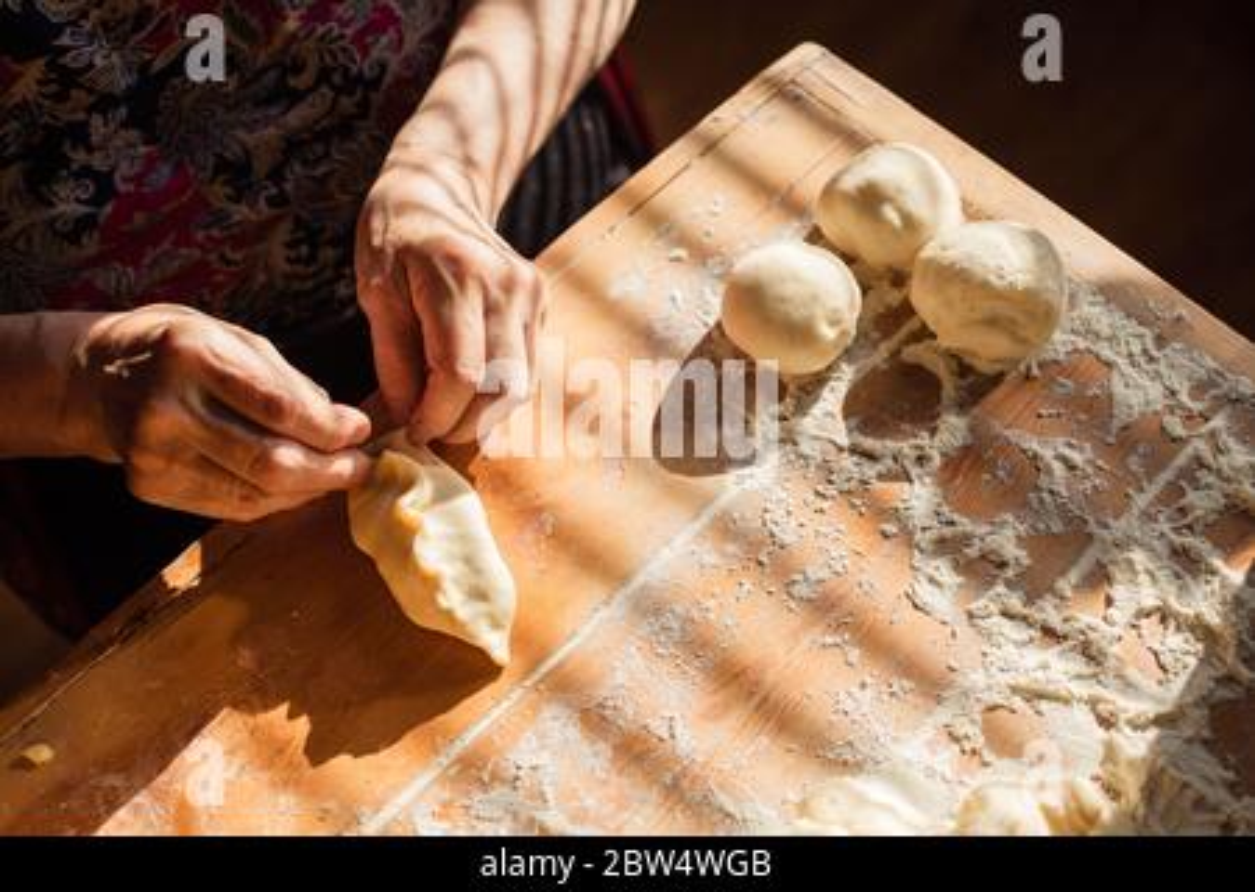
Question: What's the span of the white dough at [433, 547] along its longest direction, in centimetres? No need to be exact.
Answer: 12 centimetres

Question: The white dough at [433, 547] width, in centimetres? No need to be exact.
Answer: 6 centimetres

Question: please estimate depth for the white dough at [433, 547]
(in centimetres) No need to be exact.
Answer: 98 centimetres

